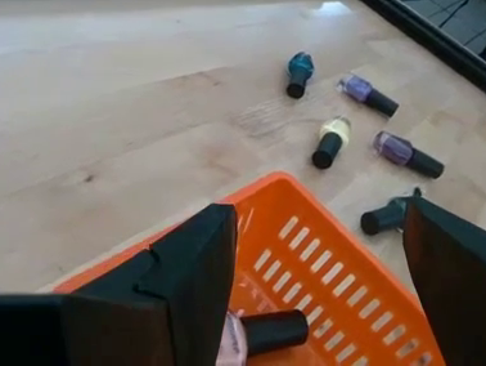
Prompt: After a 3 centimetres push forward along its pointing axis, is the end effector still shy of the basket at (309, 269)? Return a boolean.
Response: True

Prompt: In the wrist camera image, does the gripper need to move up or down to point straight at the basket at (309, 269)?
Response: Down

